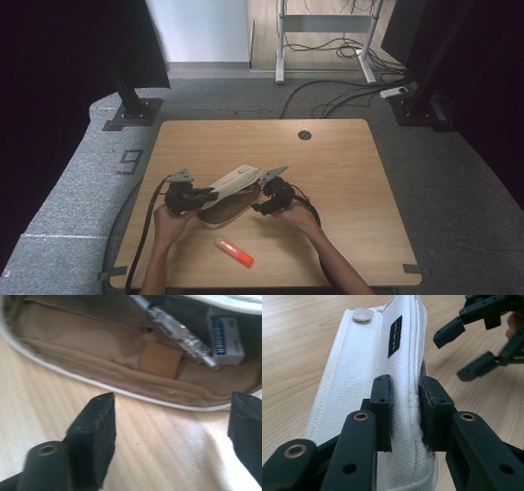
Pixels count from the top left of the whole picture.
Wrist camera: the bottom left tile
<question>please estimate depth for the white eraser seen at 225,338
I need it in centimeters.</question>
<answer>About 13.2 centimeters from the camera.</answer>
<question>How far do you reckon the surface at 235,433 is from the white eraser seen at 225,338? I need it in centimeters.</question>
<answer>The distance is about 7.1 centimeters.</answer>
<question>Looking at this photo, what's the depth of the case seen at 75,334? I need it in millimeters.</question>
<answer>169 millimeters or so.</answer>
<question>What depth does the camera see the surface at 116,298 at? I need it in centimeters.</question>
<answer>Its depth is about 17.4 centimeters.</answer>
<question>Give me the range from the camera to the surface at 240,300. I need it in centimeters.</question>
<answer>The depth is 8.3 centimeters.</answer>
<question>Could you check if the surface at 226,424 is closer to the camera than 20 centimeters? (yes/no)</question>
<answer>Yes</answer>
